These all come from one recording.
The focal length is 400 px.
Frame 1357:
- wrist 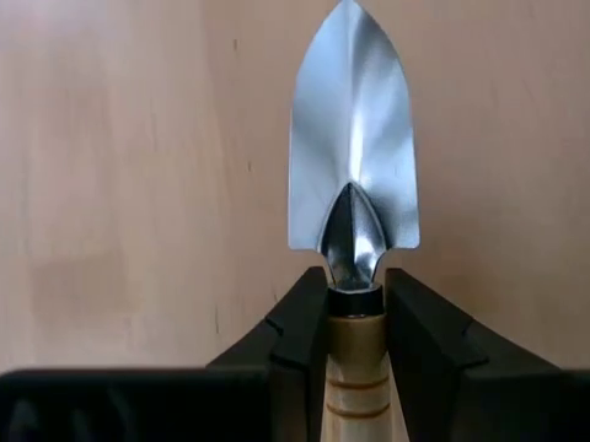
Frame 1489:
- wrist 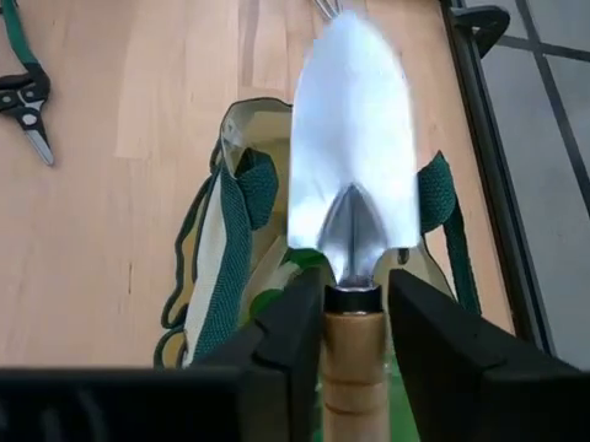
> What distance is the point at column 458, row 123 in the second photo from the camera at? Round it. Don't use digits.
Forty-one centimetres
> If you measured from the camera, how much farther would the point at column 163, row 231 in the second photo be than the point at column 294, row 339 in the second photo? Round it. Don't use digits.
Twenty-four centimetres
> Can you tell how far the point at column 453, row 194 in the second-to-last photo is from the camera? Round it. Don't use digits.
Twelve centimetres
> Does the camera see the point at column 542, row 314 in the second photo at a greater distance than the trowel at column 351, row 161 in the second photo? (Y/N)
Y
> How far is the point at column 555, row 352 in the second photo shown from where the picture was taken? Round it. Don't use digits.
Thirty-three centimetres
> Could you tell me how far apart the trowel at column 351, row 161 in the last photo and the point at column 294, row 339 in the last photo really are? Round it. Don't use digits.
Five centimetres
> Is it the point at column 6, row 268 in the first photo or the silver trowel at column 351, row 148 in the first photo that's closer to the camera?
The silver trowel at column 351, row 148 in the first photo
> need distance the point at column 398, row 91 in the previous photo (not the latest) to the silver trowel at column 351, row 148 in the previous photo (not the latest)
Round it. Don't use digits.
Two centimetres
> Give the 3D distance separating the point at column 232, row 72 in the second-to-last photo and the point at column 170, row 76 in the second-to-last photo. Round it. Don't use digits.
Three centimetres
